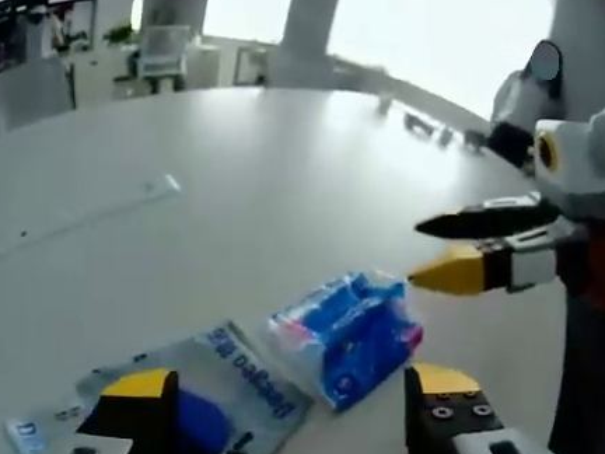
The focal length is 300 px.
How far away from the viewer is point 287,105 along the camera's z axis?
0.908 m

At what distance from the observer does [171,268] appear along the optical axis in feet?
0.928

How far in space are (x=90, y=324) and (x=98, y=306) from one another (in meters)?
0.022

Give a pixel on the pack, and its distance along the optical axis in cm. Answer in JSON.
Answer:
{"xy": [350, 336], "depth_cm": 24.6}

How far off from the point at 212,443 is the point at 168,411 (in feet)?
0.385

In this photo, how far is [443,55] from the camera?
5.665 ft

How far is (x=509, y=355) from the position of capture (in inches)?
11.07

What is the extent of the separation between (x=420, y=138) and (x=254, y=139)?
0.685 meters

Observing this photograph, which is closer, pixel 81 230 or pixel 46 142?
pixel 81 230

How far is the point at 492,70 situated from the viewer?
1.524 metres

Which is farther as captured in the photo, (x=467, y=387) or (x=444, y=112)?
(x=444, y=112)

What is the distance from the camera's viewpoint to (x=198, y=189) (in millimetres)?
409

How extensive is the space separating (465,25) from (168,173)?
2.222m

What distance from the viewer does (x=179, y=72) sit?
247.0 centimetres

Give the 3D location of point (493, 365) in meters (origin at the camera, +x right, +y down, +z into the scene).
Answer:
(0.227, 0.154, 0.266)

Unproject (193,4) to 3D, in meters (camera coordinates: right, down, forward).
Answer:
(-1.524, -3.350, 3.295)

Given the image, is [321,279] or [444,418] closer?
[444,418]

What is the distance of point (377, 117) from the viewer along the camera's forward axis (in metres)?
1.086
